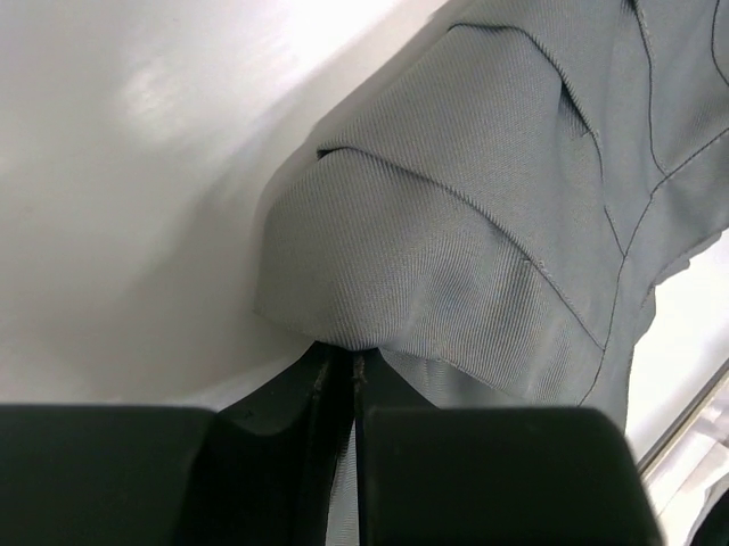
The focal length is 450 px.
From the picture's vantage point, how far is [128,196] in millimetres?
98

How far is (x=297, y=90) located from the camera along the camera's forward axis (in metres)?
0.11

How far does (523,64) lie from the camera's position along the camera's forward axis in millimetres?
125

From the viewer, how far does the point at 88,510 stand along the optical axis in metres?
0.03

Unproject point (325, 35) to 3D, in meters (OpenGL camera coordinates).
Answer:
(-0.010, 0.059, -0.108)

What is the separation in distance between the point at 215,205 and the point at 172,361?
4.5 centimetres

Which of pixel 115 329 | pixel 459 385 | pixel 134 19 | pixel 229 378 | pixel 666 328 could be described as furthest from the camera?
pixel 666 328

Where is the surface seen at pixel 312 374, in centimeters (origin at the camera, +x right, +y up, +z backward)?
(-1.1, -2.1, -9.6)

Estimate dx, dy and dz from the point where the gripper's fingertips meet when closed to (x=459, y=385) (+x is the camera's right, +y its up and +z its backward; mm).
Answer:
(40, -22, -12)

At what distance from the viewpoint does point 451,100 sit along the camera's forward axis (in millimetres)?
120

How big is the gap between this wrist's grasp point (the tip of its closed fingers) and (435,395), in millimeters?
41

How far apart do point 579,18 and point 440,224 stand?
0.254ft

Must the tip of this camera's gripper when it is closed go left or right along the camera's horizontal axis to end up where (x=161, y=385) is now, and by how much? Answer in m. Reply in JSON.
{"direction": "left", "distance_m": 0.050}

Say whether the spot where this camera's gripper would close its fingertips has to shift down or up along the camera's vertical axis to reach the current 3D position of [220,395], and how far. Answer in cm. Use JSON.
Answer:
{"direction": "down", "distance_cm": 1.9}

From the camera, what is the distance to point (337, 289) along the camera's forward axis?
0.12 meters

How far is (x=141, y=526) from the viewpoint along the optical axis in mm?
29

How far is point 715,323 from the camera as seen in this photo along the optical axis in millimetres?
390

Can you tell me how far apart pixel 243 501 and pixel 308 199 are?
0.281ft

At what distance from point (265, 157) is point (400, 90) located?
0.04 meters

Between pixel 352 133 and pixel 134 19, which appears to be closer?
pixel 134 19

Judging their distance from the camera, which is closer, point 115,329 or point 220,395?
point 115,329

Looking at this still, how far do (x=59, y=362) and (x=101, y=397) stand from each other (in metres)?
0.01

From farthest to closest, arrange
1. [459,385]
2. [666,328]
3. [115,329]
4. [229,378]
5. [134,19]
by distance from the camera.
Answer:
[666,328] → [459,385] → [229,378] → [115,329] → [134,19]

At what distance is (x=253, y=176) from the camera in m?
0.11

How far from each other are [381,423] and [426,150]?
9.7 centimetres

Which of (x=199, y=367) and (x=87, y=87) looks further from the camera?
(x=199, y=367)

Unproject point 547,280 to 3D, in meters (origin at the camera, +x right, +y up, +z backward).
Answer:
(0.060, -0.001, -0.147)
